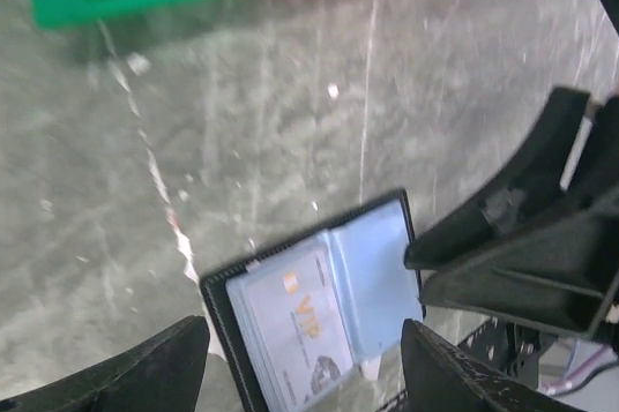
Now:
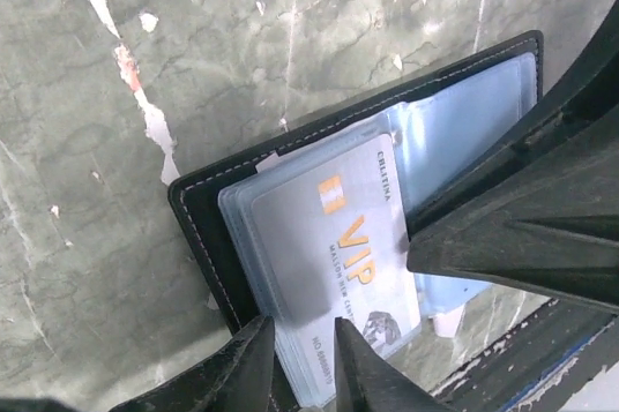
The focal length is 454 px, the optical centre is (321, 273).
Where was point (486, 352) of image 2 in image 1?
[401, 396]
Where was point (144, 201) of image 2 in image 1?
[175, 286]
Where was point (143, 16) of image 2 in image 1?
[181, 192]
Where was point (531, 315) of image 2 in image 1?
hidden
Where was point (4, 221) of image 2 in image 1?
[103, 296]
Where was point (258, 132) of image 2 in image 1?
[237, 247]
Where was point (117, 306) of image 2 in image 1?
hidden
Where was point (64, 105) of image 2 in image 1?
[140, 236]
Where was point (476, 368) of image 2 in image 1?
[394, 409]
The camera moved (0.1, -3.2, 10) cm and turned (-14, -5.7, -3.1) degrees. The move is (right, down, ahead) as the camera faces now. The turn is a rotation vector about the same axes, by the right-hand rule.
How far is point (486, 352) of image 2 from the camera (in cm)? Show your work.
Same point in image 1: (401, 396)
Lens distortion: small
Corrected for the turn = (401, 396) rotated by (14, 5.7, 3.1) degrees = (441, 289)
Disparity in y = 289 − 352 = -63 px
Pixels from centre = 289 − 273 = 16 px
Depth = (focal length × move down − pixels from centre × move ahead) ÷ disparity = (454 × (-3.2) − 16 × 10) ÷ (-63) = (-1452.8 − 160) ÷ (-63) = -1612.8 ÷ (-63) = 25.6 cm
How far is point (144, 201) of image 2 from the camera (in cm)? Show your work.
Same point in image 1: (175, 286)
Lens distortion: small
Corrected for the turn = (175, 286) rotated by (14, 5.7, 3.1) degrees = (223, 168)
Disparity in x = 223 − 144 = 79 px
Pixels from centre = 223 − 321 = -98 px
Depth = (focal length × move right − pixels from centre × move ahead) ÷ disparity = (454 × 0.1 − (-98) × 10) ÷ 79 = (45.4 − (-980)) ÷ 79 = 1025.4 ÷ 79 = 13.0 cm
